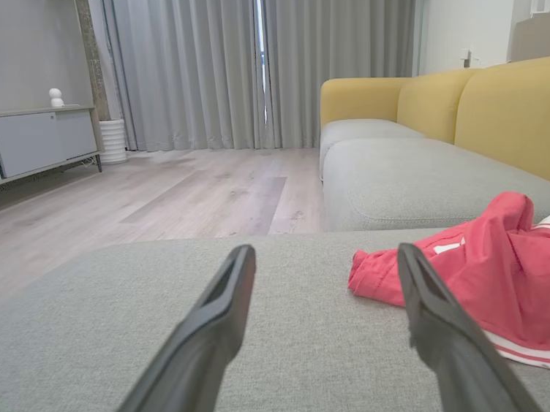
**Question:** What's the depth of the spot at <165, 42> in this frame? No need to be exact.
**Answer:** About 366 cm

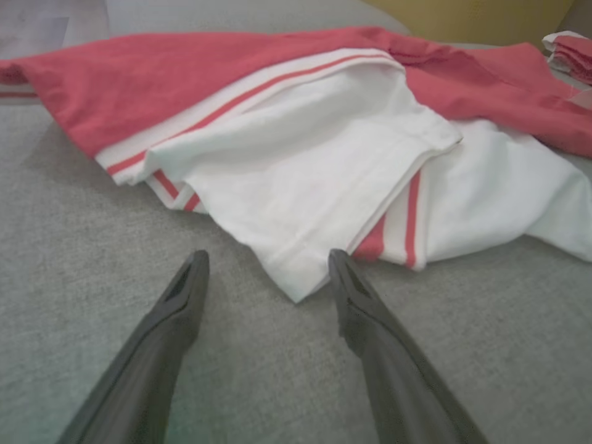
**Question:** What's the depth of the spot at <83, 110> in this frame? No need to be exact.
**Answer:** About 11 cm

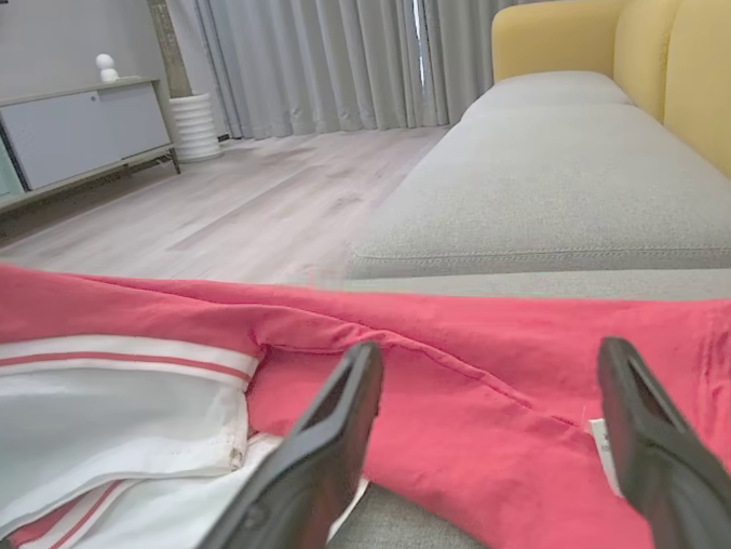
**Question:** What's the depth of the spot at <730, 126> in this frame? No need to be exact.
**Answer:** About 80 cm

